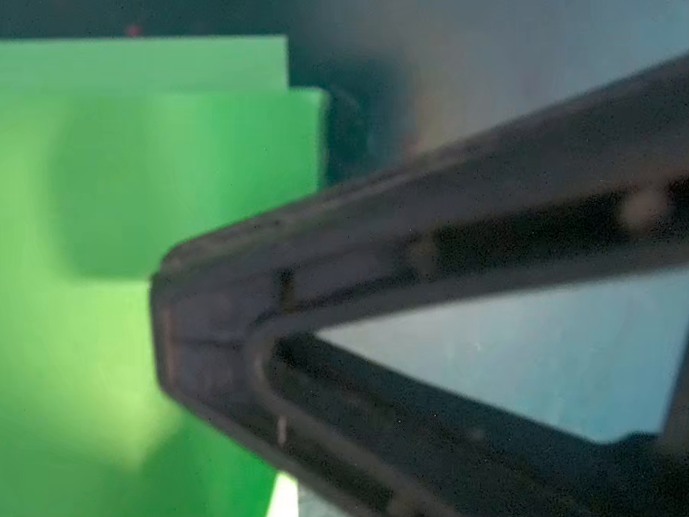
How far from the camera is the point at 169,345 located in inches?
2.51

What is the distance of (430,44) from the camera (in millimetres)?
99

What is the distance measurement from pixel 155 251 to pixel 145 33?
0.028 meters

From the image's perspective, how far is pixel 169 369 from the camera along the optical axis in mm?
64

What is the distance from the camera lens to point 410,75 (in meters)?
0.098

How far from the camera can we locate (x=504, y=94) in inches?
4.50

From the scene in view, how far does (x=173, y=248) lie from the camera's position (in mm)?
67

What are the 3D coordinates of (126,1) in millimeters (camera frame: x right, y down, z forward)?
(-29, -32, 64)

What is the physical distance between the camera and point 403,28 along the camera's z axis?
9.4 cm

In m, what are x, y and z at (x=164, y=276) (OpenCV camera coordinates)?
(-0.023, 0.002, 0.062)

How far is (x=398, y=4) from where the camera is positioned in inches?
3.63

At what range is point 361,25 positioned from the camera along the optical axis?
0.089m

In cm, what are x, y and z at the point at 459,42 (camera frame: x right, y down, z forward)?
(2.0, -3.8, 10.3)

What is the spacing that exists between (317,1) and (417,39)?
0.022 meters
